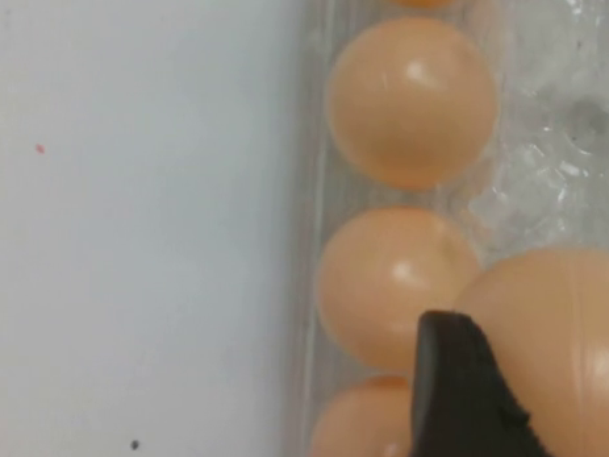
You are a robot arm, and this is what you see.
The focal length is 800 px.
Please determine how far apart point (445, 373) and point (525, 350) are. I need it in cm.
Approximately 3 cm

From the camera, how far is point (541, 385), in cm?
Approximately 12 cm

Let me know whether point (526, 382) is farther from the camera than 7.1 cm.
Yes

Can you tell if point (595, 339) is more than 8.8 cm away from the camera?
Yes

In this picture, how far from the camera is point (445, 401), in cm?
Approximately 9 cm

